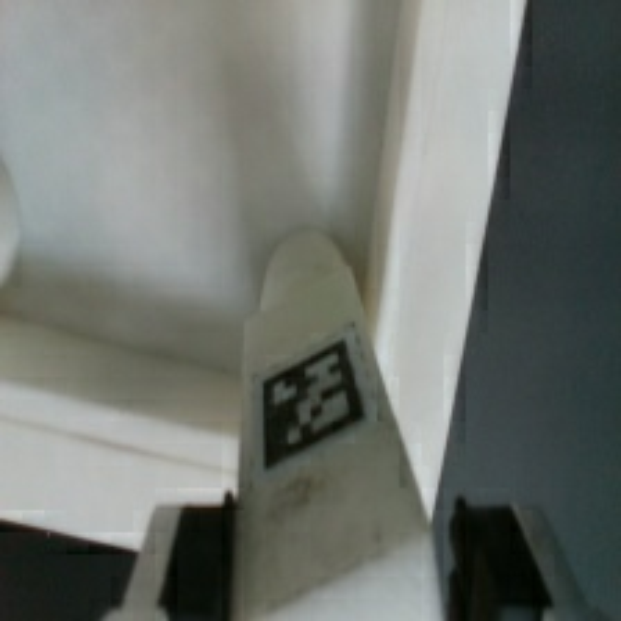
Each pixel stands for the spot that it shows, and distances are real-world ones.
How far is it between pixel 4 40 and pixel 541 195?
7.06 inches

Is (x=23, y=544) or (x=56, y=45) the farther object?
(x=23, y=544)

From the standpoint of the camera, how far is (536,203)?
0.512 ft

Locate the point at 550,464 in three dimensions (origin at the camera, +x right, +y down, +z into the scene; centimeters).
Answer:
(9.5, 3.6, 17.8)

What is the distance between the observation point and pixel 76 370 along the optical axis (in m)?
0.142

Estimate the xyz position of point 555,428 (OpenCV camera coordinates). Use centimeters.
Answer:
(9.6, 2.8, 17.5)

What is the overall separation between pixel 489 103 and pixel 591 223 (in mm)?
67

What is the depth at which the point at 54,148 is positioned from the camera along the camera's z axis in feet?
0.466

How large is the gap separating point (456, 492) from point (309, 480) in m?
0.121

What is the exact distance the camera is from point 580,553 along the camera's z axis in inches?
7.42

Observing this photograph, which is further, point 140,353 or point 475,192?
point 140,353

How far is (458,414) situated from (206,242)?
0.336 feet

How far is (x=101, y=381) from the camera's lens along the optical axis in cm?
14.1

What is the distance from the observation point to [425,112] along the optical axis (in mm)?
119

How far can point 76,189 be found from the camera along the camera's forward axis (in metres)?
0.145

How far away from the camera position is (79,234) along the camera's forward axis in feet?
0.484

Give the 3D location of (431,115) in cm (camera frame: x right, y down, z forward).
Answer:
(3.2, -2.9, 11.9)

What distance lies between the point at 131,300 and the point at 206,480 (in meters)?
0.045

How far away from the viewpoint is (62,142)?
14.2 centimetres

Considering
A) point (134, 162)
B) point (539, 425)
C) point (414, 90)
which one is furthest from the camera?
point (539, 425)

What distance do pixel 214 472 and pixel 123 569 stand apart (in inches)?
2.68

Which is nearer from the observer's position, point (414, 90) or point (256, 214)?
point (414, 90)

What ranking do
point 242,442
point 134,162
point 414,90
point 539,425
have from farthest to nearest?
point 539,425 → point 134,162 → point 414,90 → point 242,442
